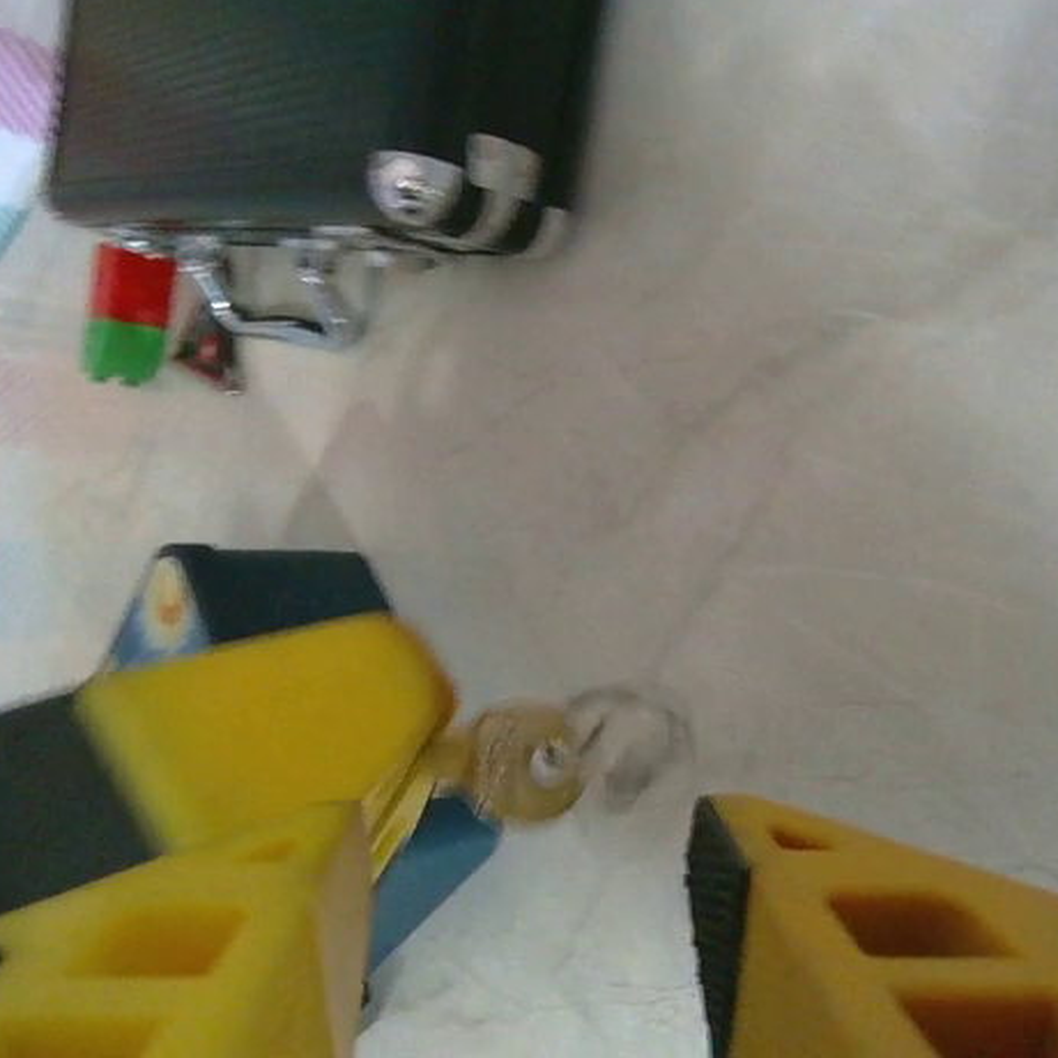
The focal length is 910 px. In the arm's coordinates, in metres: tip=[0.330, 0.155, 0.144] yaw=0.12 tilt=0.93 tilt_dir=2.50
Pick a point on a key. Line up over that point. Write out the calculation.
Key: pixel (539, 764)
Going straight down, the gripper lands at: (977, 731)
Error right in the picture ≈ -0.014 m
Error up in the picture ≈ 0.006 m, after correcting for the viewing angle (in raw pixels, the point is below the landing spot)
Picture right, in the arm's axes = (cos(yaw), sin(yaw)) = (cos(0.12), sin(0.12)) = (0.993, 0.120)
Picture up, in the arm's axes = (-sin(yaw), cos(yaw)) = (-0.120, 0.993)
Move = error right · picture right + error up · picture up = -0.014 · (0.993, 0.120) + 0.006 · (-0.120, 0.993) = (-0.015, 0.004) m
Target = tip + move = (0.330, 0.155) + (-0.015, 0.004) = (0.315, 0.159) m
Length of the move = √((-0.015)² + 0.004²) = 0.016 m
Lined up to begin with (within 0.02 m)? 0.016 < 0.02, so yes
